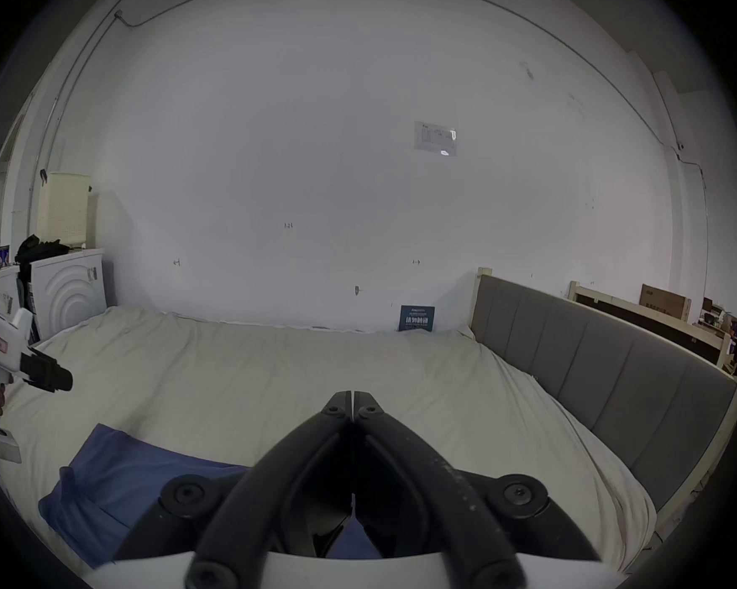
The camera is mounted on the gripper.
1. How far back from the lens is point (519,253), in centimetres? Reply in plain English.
In camera coordinates, point (519,253) has a depth of 116.4cm.
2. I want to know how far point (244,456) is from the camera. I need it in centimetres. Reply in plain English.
The camera is separated from point (244,456) by 34.6cm.
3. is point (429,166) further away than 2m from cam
Nope
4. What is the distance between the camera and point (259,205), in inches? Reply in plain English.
Point (259,205) is at a depth of 38.8in.
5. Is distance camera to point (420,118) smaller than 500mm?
Nope
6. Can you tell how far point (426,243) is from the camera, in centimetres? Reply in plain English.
The camera sees point (426,243) at a depth of 110.7cm.
